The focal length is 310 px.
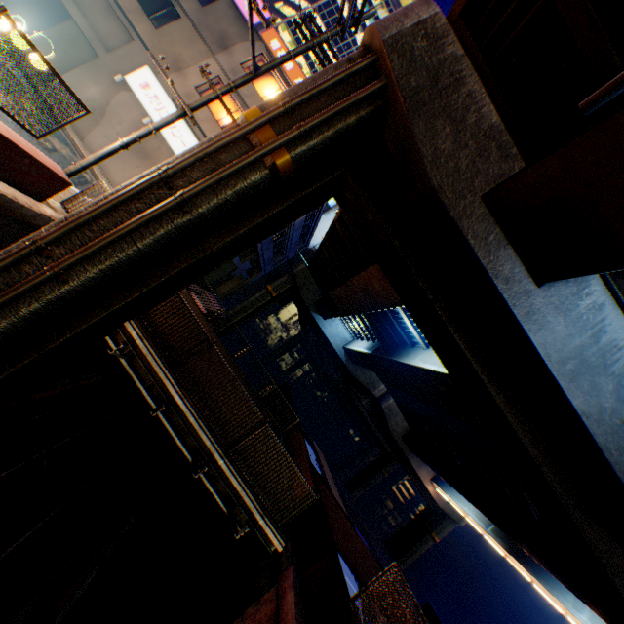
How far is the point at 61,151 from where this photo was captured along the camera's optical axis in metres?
12.7

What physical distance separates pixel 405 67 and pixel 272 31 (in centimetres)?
1735

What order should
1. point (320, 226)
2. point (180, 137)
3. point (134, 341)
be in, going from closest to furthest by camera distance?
point (134, 341), point (180, 137), point (320, 226)

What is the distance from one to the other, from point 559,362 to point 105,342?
58.8 feet

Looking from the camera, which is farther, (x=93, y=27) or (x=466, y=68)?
(x=93, y=27)

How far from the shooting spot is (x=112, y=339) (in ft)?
31.7

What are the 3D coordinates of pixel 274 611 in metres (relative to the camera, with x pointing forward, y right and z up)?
(6.59, -0.79, -6.34)

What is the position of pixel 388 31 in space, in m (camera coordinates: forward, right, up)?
(6.18, 1.52, 5.56)

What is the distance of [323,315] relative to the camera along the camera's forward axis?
103ft

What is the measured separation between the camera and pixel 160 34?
17656 millimetres

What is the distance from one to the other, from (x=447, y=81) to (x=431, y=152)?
154cm

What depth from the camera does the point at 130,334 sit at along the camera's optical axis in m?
8.05

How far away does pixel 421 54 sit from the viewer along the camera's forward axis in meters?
6.24

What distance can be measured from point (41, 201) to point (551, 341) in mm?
11071

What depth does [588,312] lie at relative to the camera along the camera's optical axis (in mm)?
6406

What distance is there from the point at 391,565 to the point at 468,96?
31.4 ft

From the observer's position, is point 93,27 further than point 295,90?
Yes

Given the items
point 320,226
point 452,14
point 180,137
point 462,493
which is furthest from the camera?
point 320,226

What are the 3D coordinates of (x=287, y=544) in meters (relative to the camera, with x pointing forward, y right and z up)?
(8.04, -0.64, -5.99)

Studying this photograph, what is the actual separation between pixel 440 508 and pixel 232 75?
4289 cm

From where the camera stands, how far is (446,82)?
627 cm

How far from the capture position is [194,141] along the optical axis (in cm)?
1736

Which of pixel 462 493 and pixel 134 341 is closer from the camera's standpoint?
pixel 134 341
